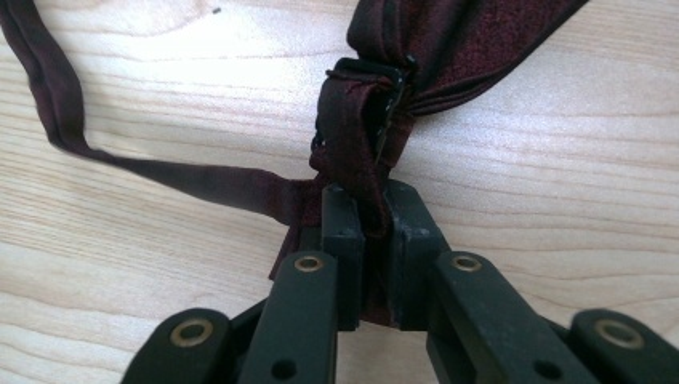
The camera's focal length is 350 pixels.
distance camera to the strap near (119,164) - 120 mm
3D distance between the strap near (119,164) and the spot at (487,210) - 124 mm
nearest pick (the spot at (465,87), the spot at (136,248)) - The spot at (465,87)
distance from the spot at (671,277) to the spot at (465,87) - 90 mm
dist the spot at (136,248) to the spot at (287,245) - 57 mm
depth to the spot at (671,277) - 105 mm
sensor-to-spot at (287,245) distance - 107 mm
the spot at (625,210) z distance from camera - 104 mm
